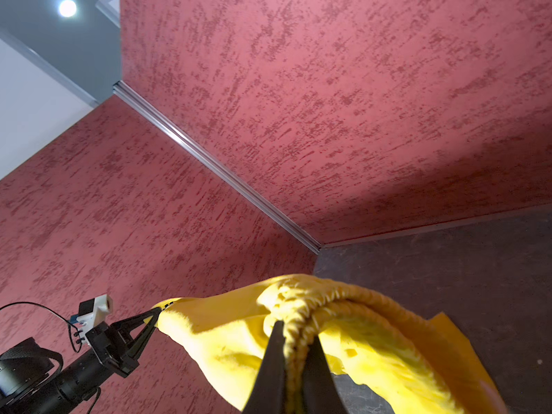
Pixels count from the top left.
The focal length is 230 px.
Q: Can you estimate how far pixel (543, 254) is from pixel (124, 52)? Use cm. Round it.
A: approx 109 cm
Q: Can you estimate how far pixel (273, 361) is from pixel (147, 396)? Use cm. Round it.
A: approx 82 cm
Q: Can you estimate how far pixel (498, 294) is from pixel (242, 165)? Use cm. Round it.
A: approx 77 cm
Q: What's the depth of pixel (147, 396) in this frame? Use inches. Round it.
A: Its depth is about 26 in.
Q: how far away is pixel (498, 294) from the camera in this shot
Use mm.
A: It's 444 mm away.
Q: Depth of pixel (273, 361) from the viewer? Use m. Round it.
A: Estimated at 0.07 m.
